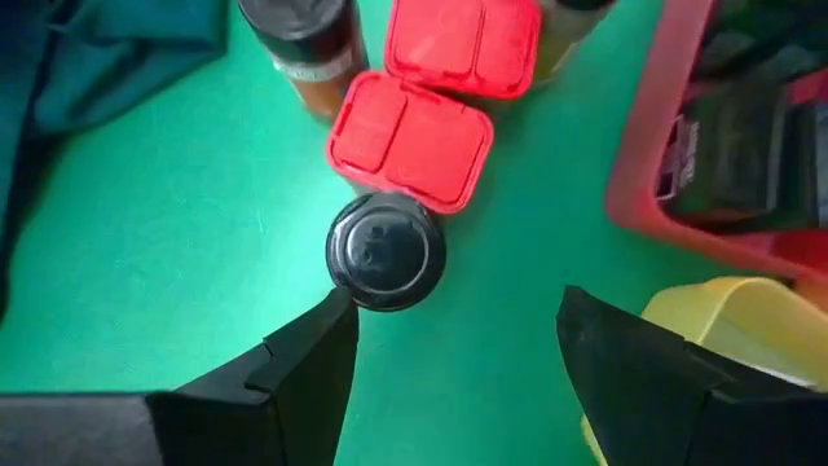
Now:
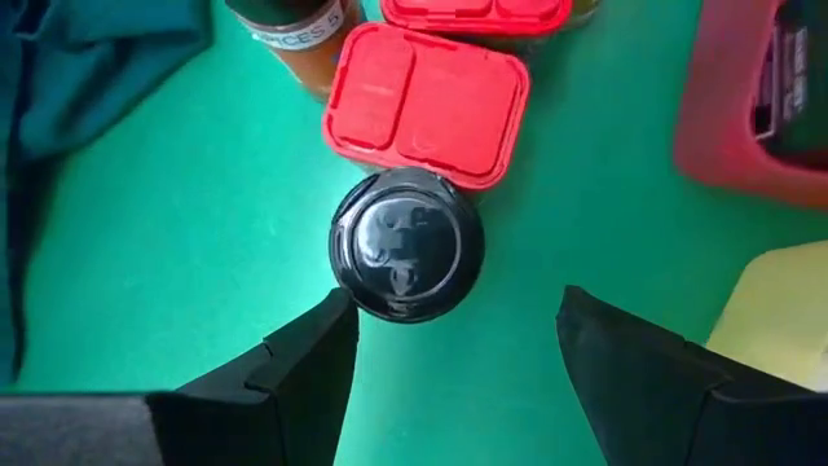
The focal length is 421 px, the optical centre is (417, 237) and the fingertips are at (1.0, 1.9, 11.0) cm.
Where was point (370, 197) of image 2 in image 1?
[361, 212]
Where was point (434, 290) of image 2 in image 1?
[403, 288]
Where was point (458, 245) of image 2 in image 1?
[426, 255]
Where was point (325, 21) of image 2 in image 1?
[337, 64]
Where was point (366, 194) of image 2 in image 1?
[359, 210]
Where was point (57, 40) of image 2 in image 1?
[84, 34]
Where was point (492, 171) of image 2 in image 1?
[457, 201]
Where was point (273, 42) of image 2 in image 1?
[292, 73]
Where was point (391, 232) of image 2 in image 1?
[376, 242]
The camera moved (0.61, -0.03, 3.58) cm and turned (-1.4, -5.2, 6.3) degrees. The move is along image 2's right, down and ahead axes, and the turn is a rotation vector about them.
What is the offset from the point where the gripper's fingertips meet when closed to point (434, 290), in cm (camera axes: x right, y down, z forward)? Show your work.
Match in image 1: (403, 288)
Lens distortion: small
Corrected for the turn = (403, 288) rotated by (1.4, 5.2, -6.3) degrees = (446, 277)
Parallax in y = 277 − 290 = -13 px
Pixels from centre = 277 − 237 = 40 px
Depth = (focal length × move down − pixels from centre × move ahead) ÷ parallax = (421 × (-0.03) − 40 × 3.58) ÷ (-13) = (-12.63 − 143.2) ÷ (-13) = -155.83 ÷ (-13) = 12.0 cm
Right of the camera = (x − centre x) × depth ÷ focal length = (434 − 417) × 12.0 ÷ 421 = 0.5 cm
Down from the camera = (y − centre y) × depth ÷ focal length = (290 − 237) × 12.0 ÷ 421 = 1.5 cm
Offset = (right, down, depth) − fingertips = (0.5, 1.5, 12.0) − (1.0, 1.9, 11.0) = (-0.5, -0.4, 1.0) cm
Between the fingers? maybe
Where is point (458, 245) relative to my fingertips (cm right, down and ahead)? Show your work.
Match in image 1: (426, 255)
Lens distortion: small
Corrected for the turn = (426, 255) rotated by (1.4, 5.2, -6.3) degrees = (466, 242)
Parallax in x = 466 − 458 = 8 px, too small to triangulate
Depth by eye ≈ 11.3 cm
Right of the camera = (x − centre x) × depth ÷ focal length = (458 − 417) × 11.3 ÷ 421 = 1.1 cm
Down from the camera = (y − centre y) × depth ÷ focal length = (245 − 237) × 11.3 ÷ 421 = 0.2 cm
Offset = (right, down, depth) − fingertips = (1.1, 0.2, 11.3) − (1.0, 1.9, 11.0) = (0.1, -1.7, 0.3) cm
Between the fingers? maybe
